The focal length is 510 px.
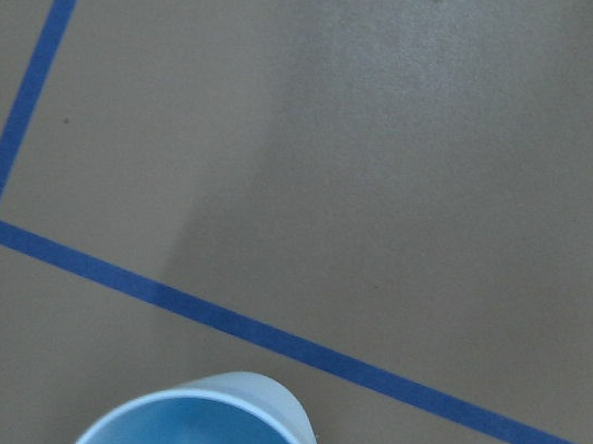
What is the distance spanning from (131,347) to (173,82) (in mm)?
132

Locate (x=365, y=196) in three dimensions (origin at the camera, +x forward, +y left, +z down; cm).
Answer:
(24.3, -3.3, -1.2)

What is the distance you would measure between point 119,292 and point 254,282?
2.62 inches

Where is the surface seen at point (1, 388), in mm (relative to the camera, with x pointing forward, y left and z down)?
(245, 145, 82)

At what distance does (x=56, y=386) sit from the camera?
0.800 feet

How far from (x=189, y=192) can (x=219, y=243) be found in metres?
0.029

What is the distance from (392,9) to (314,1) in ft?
0.125

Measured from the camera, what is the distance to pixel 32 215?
0.248 metres

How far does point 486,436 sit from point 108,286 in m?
0.192

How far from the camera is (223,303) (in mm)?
244

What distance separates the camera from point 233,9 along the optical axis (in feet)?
0.817

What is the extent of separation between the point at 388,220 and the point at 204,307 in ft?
0.321

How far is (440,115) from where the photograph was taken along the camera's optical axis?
0.799ft

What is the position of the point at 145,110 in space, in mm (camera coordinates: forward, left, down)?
(249, 75, -55)

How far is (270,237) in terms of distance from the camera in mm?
244

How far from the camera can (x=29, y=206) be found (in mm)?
248

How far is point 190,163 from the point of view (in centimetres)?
24.7

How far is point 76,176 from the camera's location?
24.8 centimetres
